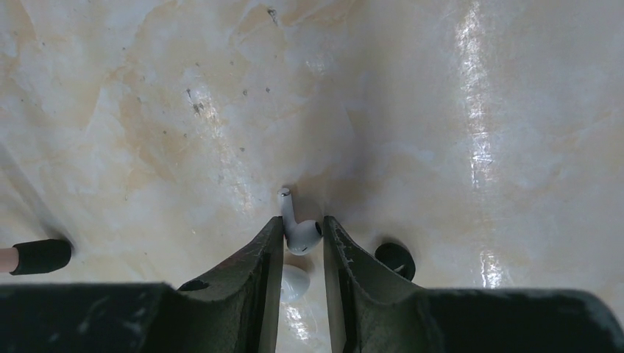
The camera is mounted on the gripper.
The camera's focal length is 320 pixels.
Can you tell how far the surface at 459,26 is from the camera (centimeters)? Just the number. 10.7
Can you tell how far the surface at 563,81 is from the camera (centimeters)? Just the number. 10.7
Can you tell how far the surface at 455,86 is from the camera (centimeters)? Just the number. 11.5
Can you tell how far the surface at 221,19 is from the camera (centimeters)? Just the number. 12.2
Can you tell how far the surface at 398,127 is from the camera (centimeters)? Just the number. 12.5
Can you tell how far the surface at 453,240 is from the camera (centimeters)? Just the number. 14.2
